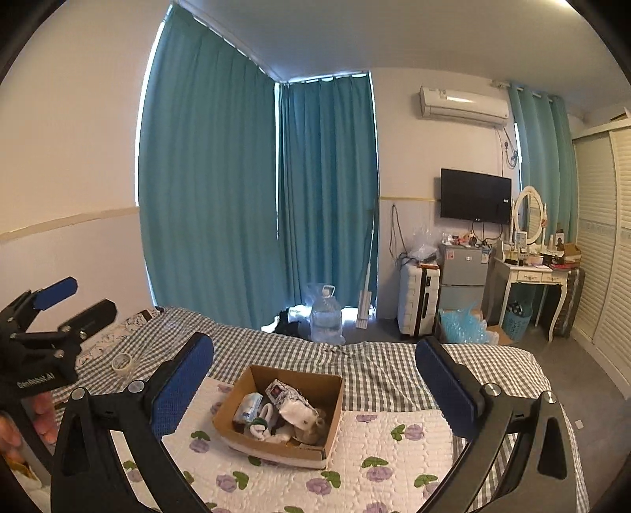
the point at (197, 323) depth value (inches) = 34
depth of the point at (268, 227) (inches) = 83
the point at (327, 410) range from camera (inches) = 19
the point at (292, 407) depth (inches) = 16
the point at (253, 376) z-depth (inches) = 21
distance camera to the point at (157, 302) (inches) = 38
the point at (447, 117) camera distance (inches) = 66
